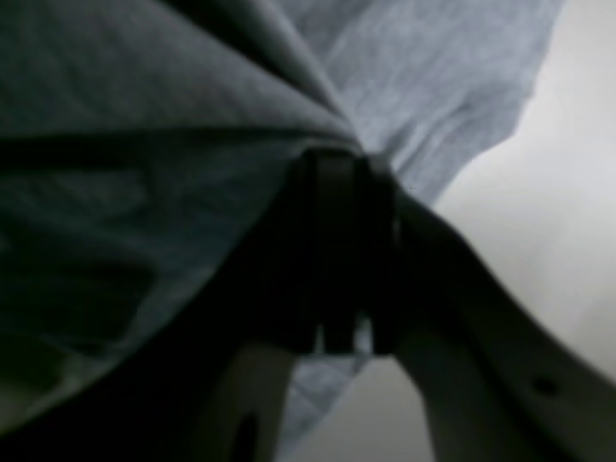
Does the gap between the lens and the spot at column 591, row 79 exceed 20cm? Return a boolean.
true
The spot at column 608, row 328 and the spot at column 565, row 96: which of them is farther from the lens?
the spot at column 608, row 328
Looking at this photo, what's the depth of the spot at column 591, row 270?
36.8cm
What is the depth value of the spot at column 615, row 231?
38.1cm
